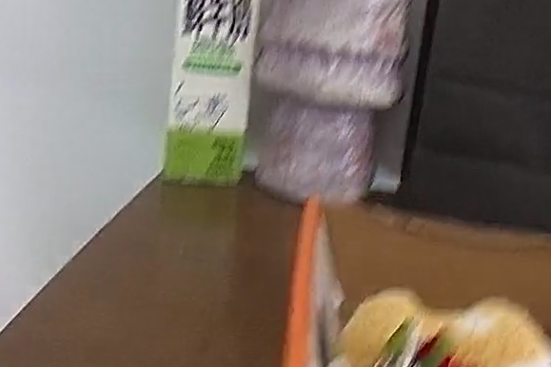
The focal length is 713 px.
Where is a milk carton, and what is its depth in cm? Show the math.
Position in the image: (211, 59)
Edges: (173, 50), (252, 60)
Size in the image = √((252 - 173)² + (60 - 50)²) = 80 px
True size ≈ 7.1 cm
Depth = focal length · true size / size in the image = 713 · 7.1 / 80 = 63.3 cm
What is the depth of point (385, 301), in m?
0.333
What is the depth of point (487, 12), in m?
0.562
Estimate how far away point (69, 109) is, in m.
0.748
